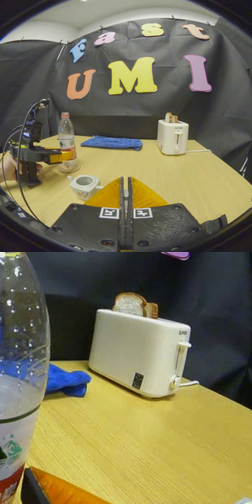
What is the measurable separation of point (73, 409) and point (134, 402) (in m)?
0.12

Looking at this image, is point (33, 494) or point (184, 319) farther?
point (184, 319)

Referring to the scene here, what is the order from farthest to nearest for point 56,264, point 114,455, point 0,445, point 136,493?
point 56,264
point 114,455
point 136,493
point 0,445

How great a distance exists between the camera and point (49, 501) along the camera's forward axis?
0.363 ft

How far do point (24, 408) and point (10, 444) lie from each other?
0.02 meters

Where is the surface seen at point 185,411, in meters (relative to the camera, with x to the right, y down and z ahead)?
(0.113, 0.064, 0.459)

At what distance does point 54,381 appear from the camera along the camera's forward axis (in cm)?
37.0

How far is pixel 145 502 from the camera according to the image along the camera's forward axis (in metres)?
0.21

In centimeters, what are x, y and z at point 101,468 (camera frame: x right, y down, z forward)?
(-1.5, 9.5, 23.6)

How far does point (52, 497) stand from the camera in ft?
0.37

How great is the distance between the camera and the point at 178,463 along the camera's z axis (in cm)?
28.4

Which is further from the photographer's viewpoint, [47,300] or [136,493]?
[47,300]

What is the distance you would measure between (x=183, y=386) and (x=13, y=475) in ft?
1.83

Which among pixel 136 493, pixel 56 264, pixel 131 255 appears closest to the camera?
pixel 136 493

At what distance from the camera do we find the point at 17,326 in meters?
0.09

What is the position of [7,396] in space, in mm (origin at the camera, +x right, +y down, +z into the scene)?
(-42, 8, 86)

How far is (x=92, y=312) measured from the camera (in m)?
0.60

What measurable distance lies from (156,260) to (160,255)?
28mm

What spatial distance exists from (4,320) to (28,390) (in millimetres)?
32

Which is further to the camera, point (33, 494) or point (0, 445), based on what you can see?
point (33, 494)

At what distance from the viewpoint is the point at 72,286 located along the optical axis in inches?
21.31

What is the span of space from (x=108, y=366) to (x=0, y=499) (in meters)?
0.44

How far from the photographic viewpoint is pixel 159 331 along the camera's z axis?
44.8 centimetres
